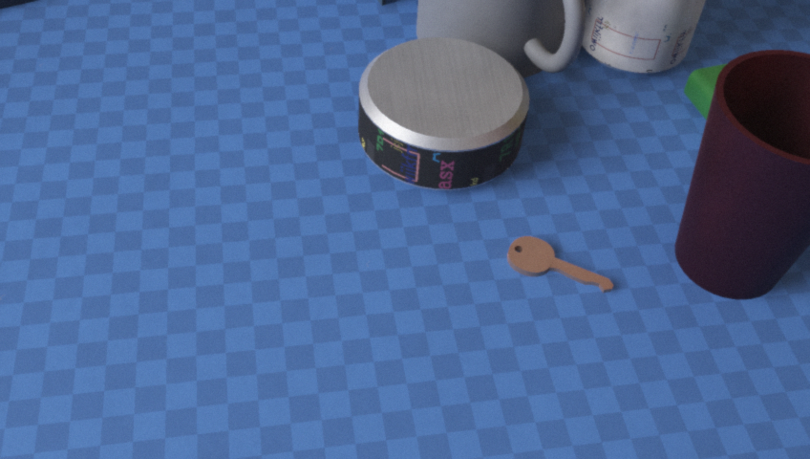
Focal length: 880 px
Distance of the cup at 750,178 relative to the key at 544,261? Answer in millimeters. approx 100 mm
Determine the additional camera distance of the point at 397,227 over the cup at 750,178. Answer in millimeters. The point at 397,227 is farther by 77 mm.
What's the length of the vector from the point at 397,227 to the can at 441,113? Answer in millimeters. 58 mm or so.
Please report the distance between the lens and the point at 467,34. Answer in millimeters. 477 mm from the camera.
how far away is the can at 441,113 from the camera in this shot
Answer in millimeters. The camera is 423 mm from the can at 441,113.
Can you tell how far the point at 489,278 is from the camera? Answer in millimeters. 403 mm from the camera.
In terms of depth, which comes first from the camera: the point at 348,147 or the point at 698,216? The point at 698,216 is nearer the lens.
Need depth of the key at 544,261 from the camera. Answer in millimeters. That's 407 mm.
